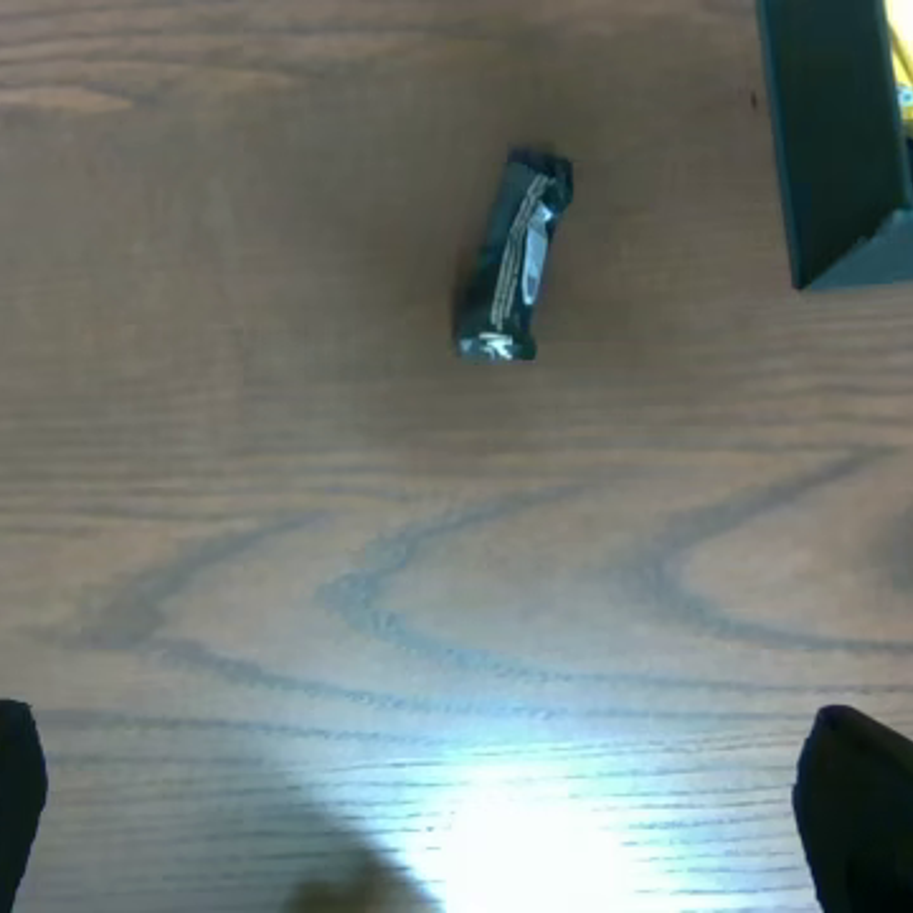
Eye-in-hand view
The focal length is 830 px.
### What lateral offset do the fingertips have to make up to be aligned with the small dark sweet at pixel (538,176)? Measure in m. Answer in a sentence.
The lateral move that lines the hand up with the small dark sweet at pixel (538,176) is 0.047 m to the right.

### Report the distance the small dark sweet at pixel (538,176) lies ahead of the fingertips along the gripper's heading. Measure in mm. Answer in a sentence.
The forward distance from the fingertips along the gripper's pointing direction to the small dark sweet at pixel (538,176) is 252 mm.

